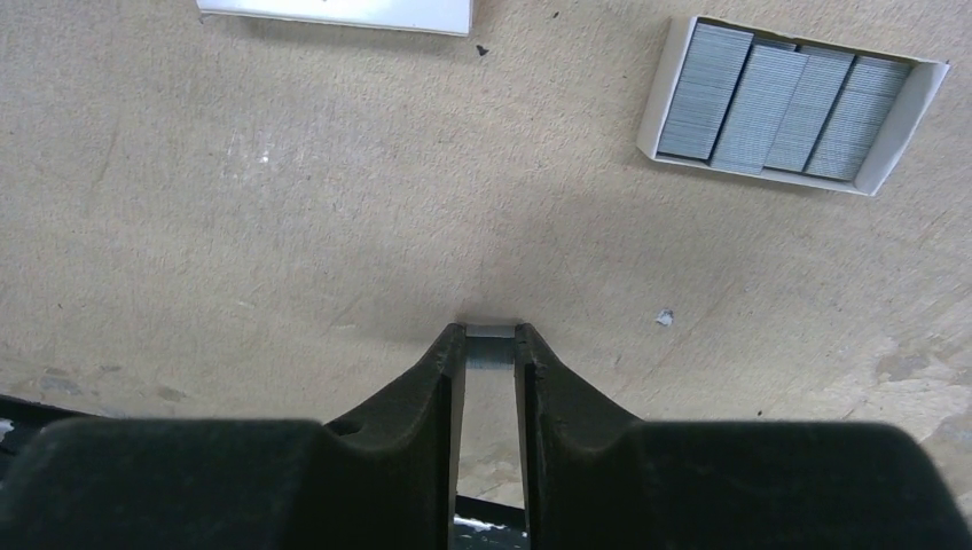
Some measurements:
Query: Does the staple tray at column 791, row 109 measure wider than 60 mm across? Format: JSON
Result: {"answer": false}
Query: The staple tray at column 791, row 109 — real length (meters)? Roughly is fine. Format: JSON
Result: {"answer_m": 0.06}
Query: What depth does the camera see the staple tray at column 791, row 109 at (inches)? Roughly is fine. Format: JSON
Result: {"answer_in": 4}
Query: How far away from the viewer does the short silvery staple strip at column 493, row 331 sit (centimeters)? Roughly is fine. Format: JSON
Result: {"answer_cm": 15}
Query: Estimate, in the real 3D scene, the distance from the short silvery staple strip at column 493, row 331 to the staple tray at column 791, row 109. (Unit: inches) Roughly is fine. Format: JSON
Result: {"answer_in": 4}
